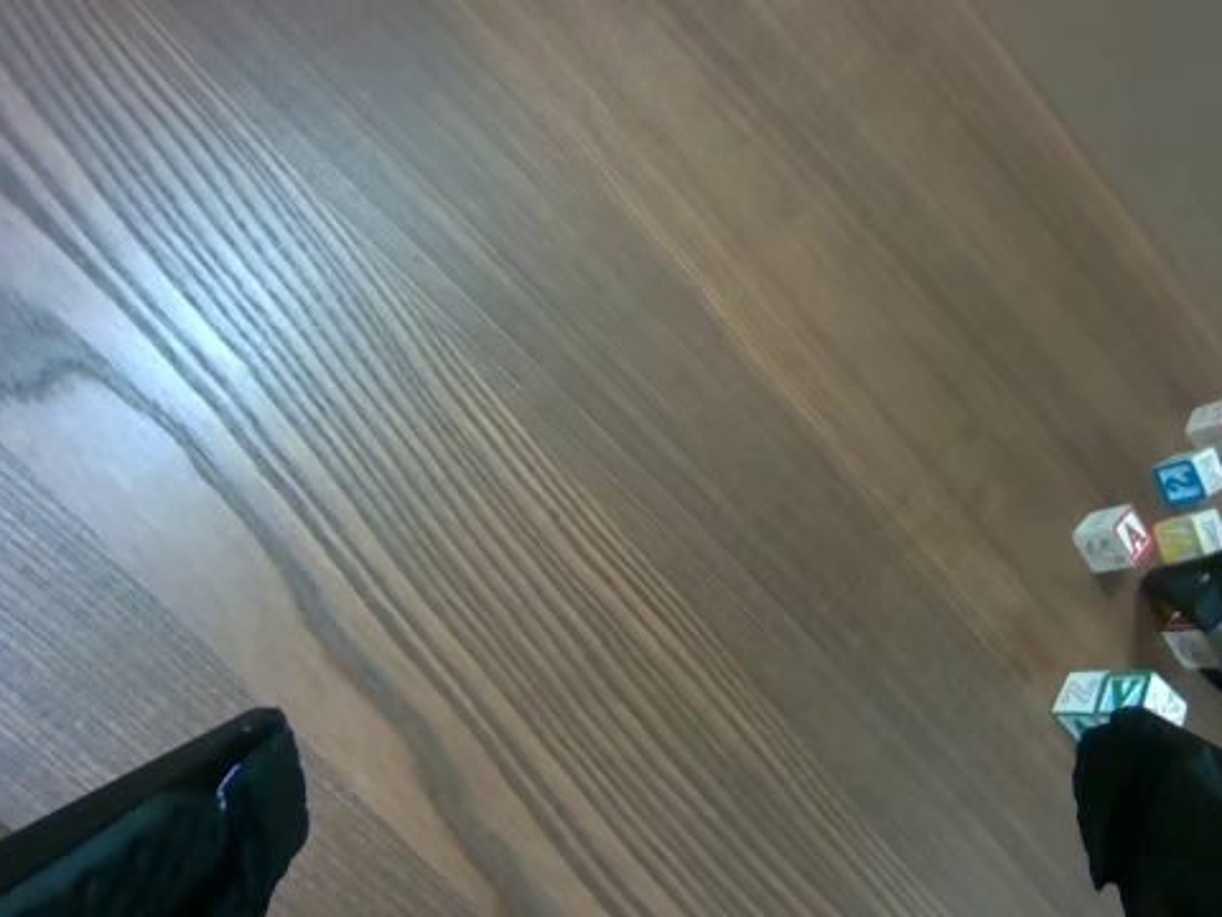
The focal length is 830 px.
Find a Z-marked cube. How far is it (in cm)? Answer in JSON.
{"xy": [1113, 533], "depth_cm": 50.1}
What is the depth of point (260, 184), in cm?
34.7
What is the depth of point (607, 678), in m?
0.361
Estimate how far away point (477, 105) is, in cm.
40.5
